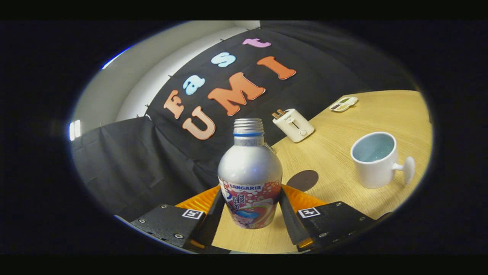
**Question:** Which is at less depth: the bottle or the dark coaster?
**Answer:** the bottle

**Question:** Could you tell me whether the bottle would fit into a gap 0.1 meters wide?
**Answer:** yes

